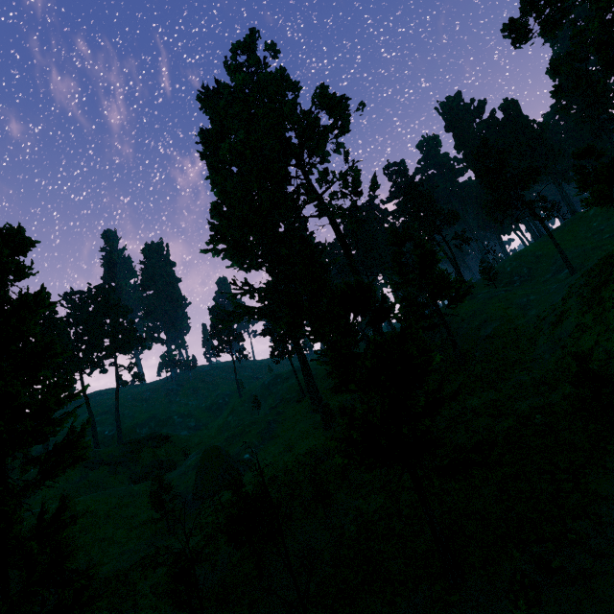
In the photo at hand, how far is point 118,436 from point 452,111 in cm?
10727

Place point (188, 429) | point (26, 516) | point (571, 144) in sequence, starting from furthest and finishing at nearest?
point (571, 144) → point (188, 429) → point (26, 516)

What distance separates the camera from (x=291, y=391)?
64.6 metres

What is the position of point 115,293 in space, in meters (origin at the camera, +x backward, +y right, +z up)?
(-74.75, -46.60, 3.39)

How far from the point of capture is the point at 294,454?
36.8 metres

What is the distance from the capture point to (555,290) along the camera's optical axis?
33.9 meters

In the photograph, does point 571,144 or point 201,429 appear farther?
point 571,144

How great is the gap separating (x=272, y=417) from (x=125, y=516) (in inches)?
892

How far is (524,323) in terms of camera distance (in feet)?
107

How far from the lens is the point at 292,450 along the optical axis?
3784cm

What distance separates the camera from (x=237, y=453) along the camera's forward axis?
133 feet

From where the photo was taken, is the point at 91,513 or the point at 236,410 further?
the point at 236,410

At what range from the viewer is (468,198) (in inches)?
3118

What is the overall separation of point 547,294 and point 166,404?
82554 millimetres

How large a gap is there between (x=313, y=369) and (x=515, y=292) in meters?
43.2

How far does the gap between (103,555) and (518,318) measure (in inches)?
2005

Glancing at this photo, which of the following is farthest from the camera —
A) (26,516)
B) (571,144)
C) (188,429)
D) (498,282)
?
(571,144)

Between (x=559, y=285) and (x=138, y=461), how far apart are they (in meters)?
69.0

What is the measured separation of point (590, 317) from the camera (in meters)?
21.0

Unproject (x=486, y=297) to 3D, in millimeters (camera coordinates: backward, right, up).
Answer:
(-43844, 25690, 1302)

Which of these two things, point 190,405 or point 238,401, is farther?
point 190,405

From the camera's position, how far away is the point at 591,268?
27.7 metres

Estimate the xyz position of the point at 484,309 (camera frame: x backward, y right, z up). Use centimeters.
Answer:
(-4106, 2368, -32)
